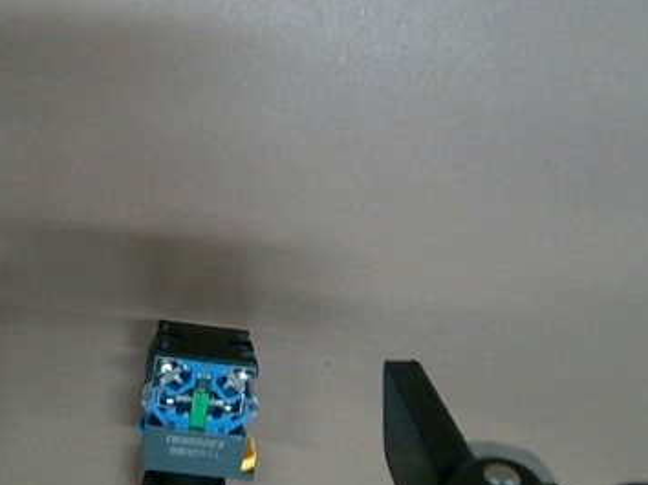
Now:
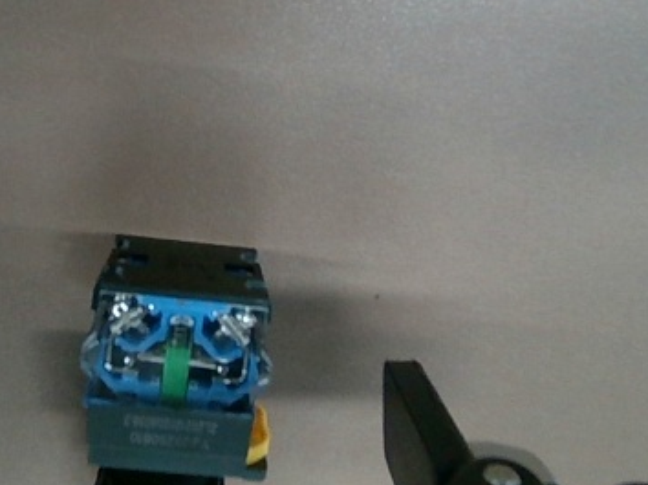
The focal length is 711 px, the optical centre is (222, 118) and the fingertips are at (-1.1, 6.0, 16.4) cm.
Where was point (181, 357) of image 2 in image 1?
[203, 399]
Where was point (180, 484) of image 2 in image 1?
[199, 482]
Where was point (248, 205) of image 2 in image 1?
[244, 302]
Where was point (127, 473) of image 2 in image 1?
[165, 474]
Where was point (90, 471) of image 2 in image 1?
[141, 474]
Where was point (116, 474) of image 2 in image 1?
[158, 476]
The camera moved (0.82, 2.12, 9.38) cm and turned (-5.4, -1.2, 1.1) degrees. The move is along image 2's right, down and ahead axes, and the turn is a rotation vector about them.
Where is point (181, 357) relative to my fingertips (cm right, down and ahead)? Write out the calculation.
In image 1: (203, 399)
Lens distortion: small
Corrected for the turn = (203, 399) rotated by (5.4, 1.2, -1.1) degrees = (223, 324)
Disparity in x = 223 − 181 = 42 px
Pixels from centre = 223 − 222 = 1 px
Depth = (focal length × move right − pixels from centre × move ahead) / disparity = (711 × 0.82 − 1 × 9.38) / 42 = (583.02 − 9.38) / 42 = 573.64 / 42 = 13.7 cm
Right of the camera = (x − centre x) × depth / focal length = (181 − 222) × 13.7 / 711 = -0.8 cm
Down from the camera = (y − centre y) × depth / focal length = (357 − 118) × 13.7 / 711 = 4.6 cm
From the fingertips = (right, down, depth) − fingertips = (-0.8, 4.6, 13.7) − (-1.1, 6.0, 16.4) = (0.3, -1.4, -2.7) cm
Would the fingertips close on that exact spot? maybe
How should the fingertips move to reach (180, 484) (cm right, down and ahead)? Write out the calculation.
In image 1: (199, 482)
Lens distortion: small
Corrected for the turn = (199, 482) rotated by (5.4, 1.2, -1.1) degrees = (221, 401)
Disparity in y = 401 − 484 = -83 px
Pixels from centre = 401 − 118 = 283 px
Depth = (focal length × move down − pixels from centre × move ahead) / disparity = (711 × 2.12 − 283 × 9.38) / (-83) = (1507.32 − 2654.54) / (-83) = -1147.22 / (-83) = 13.8 cm
Right of the camera = (x − centre x) × depth / focal length = (180 − 222) × 13.8 / 711 = -0.8 cm
Down from the camera = (y − centre y) × depth / focal length = (484 − 118) × 13.8 / 711 = 7.1 cm
From the fingertips = (right, down, depth) − fingertips = (-0.8, 7.1, 13.8) − (-1.1, 6.0, 16.4) = (0.3, 1.1, -2.6) cm
Would the fingertips close on that exact spot? maybe
